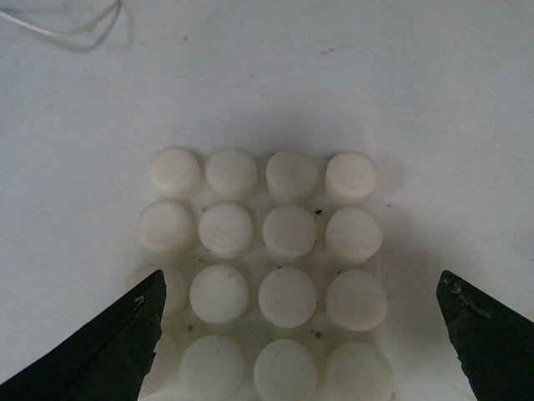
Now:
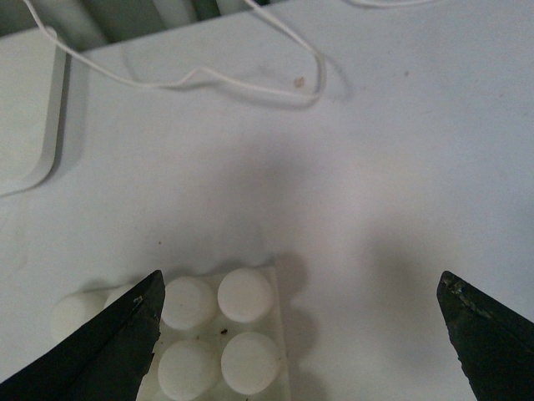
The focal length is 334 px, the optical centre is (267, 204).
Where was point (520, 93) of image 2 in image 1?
[265, 80]
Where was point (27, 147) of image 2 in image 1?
out of view
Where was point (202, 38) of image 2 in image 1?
out of view
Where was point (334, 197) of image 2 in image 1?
[61, 135]
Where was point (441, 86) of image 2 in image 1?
[206, 59]
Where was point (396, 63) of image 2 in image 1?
[182, 31]
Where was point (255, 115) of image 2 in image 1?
[38, 49]
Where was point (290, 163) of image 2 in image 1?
[43, 98]
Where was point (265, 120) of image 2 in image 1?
[44, 56]
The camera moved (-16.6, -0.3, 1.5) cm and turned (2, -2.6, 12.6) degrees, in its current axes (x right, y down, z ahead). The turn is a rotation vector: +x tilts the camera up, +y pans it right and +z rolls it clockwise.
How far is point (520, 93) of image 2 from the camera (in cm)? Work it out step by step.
In image 1: (265, 80)
Lens distortion: small
With the camera's turn undone = (265, 80) rotated by (-2, 2.6, -12.6) degrees = (255, 95)
Disparity in x = 255 - 520 = -265 px
Pixels from centre = 255 - 267 = -12 px
Depth = (focal length * move right - pixels from centre * move ahead) / disparity = (334 * (-16.6) - (-12) * 1.5) / (-265) = (-5544.4 - (-18)) / (-265) = -5526.4 / (-265) = 20.9 cm
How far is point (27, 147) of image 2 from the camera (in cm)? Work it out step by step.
In image 1: out of view, so can't triangulate
Depth by eye ≈ 24.0 cm
